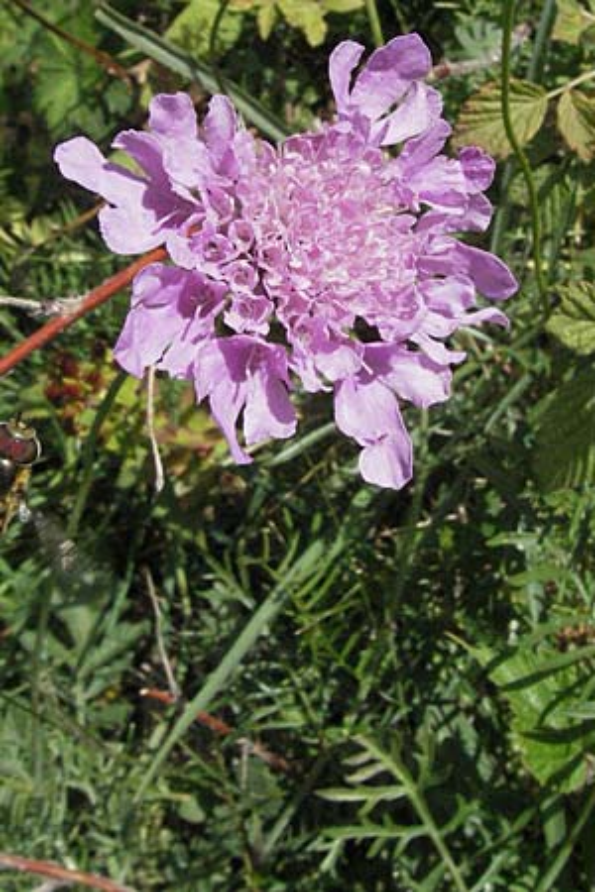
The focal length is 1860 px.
Q: From where this photo was taken, how far away is the green stem at 231,661?
a. 18.4 cm
b. 9.2 cm
A: a
Q: Determine whether the purple scabious flower is wider than 4.6 cm.
a. No
b. Yes
A: a
Q: What's the range from the camera to the thin twig at 225,732?
a. 19.5 cm
b. 10.2 cm
c. 5.3 cm
A: a
